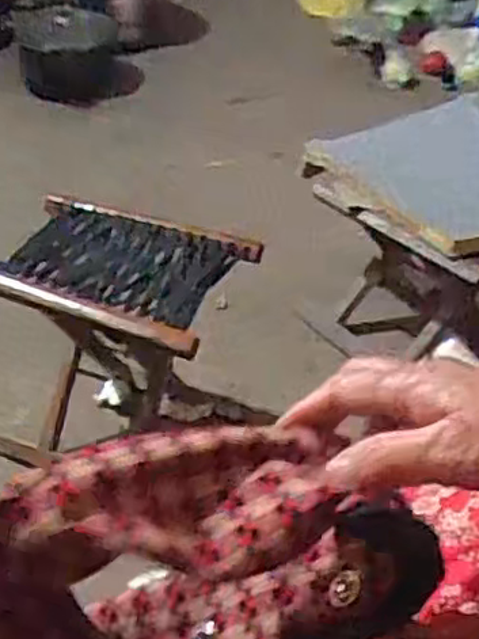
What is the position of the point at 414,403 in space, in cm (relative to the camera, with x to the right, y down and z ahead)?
(7.8, 3.8, 37.6)

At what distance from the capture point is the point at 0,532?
0.31m

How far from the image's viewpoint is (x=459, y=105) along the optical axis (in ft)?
4.87

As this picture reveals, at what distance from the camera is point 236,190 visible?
2.06m

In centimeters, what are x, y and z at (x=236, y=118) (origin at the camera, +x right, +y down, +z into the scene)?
(-1.1, -50.1, 218.2)

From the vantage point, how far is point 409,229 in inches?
49.14

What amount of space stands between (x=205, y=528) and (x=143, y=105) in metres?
1.89

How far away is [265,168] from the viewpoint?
6.489 feet

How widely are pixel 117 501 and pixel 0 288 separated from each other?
0.69m

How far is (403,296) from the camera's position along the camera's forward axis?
58.48 inches

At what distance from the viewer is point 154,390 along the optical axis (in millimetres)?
1255

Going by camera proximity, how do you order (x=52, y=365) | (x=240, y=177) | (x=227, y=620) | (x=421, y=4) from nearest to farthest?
1. (x=227, y=620)
2. (x=52, y=365)
3. (x=240, y=177)
4. (x=421, y=4)

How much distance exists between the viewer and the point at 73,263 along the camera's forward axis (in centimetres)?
103.5

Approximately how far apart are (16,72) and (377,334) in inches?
43.58

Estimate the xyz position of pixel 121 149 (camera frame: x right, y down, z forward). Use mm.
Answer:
(-308, -435, 2200)

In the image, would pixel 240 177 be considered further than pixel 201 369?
Yes

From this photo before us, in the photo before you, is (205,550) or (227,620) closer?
(205,550)

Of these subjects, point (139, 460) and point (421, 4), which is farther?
point (421, 4)

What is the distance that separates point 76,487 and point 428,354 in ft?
3.56

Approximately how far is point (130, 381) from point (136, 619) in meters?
0.83

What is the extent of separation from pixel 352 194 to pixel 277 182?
2.265 ft

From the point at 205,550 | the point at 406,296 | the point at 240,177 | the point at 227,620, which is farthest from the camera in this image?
the point at 240,177

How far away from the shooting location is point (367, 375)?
0.40 metres
